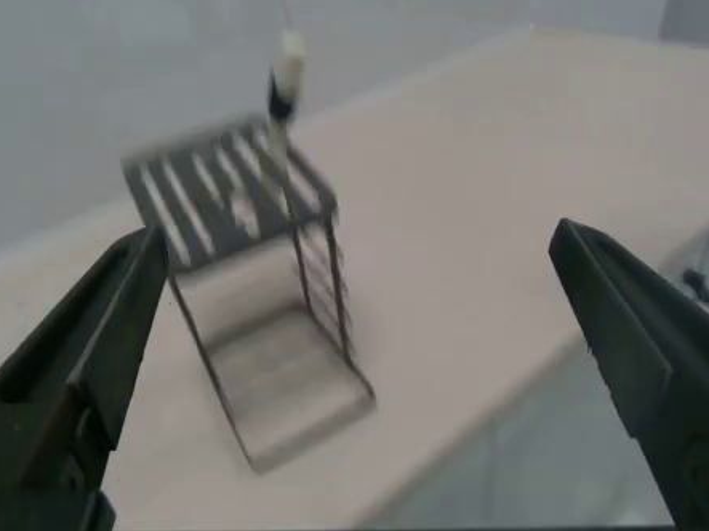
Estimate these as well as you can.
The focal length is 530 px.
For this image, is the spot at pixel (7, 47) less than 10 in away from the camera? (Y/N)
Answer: N
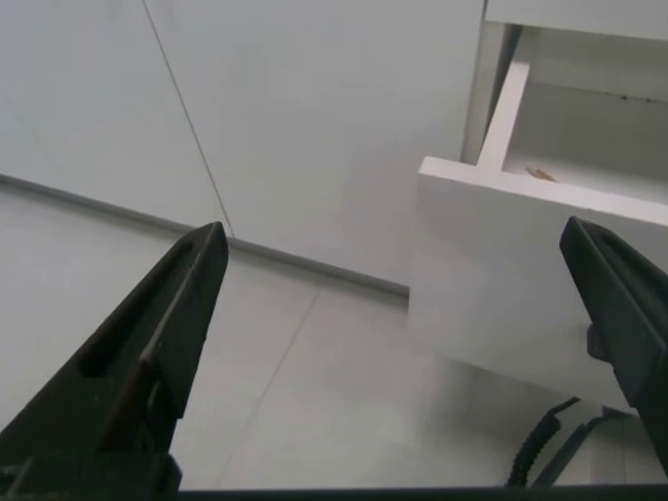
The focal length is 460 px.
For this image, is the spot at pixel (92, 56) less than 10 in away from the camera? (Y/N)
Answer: N
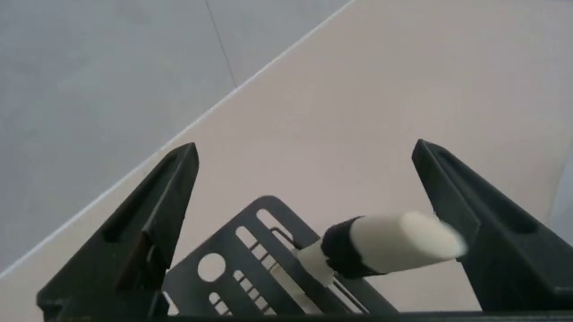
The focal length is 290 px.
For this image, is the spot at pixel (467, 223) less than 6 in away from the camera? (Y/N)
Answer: Y
